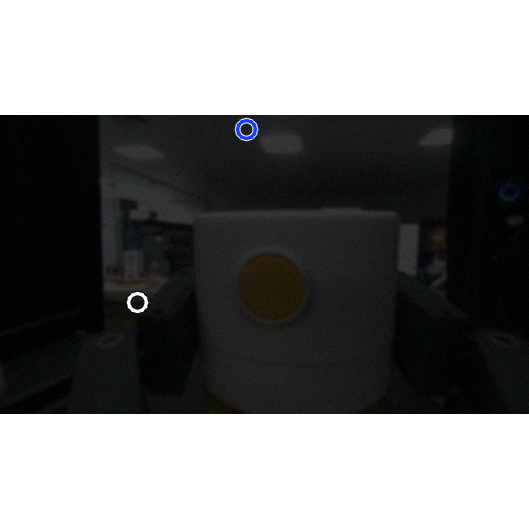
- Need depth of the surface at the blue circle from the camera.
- 10.8 ft
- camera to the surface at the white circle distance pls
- 4.9 ft
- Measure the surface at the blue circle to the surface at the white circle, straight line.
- 8.6 ft
